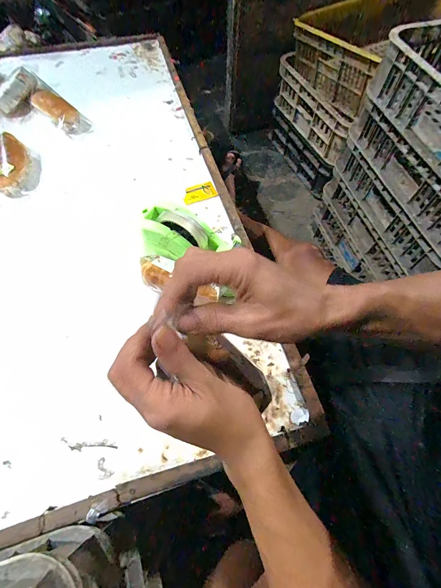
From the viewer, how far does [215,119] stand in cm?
114.9

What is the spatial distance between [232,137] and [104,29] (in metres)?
0.890

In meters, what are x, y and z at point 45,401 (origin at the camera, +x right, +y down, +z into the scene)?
(-0.260, 0.160, 0.414)

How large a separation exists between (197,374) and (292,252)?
18.42 inches

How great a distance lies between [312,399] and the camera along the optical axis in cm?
41.9

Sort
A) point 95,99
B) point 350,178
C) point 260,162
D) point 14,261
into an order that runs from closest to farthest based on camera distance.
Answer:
point 14,261 < point 350,178 < point 95,99 < point 260,162

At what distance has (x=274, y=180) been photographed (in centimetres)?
103.7

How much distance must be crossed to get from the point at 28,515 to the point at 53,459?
0.061 m

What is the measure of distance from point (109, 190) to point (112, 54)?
59.1cm

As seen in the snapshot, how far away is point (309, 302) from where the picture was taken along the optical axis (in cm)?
19.9

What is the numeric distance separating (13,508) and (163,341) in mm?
364

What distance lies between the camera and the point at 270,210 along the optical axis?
0.977 metres

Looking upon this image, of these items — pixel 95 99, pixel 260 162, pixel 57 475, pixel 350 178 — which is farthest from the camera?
pixel 260 162

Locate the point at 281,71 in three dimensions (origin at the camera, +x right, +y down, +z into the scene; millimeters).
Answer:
(202, -737, 925)

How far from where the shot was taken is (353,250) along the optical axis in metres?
0.711

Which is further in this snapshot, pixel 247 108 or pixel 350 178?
pixel 247 108

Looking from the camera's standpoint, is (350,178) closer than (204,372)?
No

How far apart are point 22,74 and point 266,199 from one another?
2.503 feet

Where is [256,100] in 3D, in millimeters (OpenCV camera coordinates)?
(136, -730, 1052)

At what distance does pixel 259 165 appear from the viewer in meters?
1.071

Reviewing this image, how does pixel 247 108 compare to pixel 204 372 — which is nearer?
pixel 204 372

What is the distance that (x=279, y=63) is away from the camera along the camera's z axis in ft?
3.028

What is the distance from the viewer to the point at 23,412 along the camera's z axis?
0.405 metres
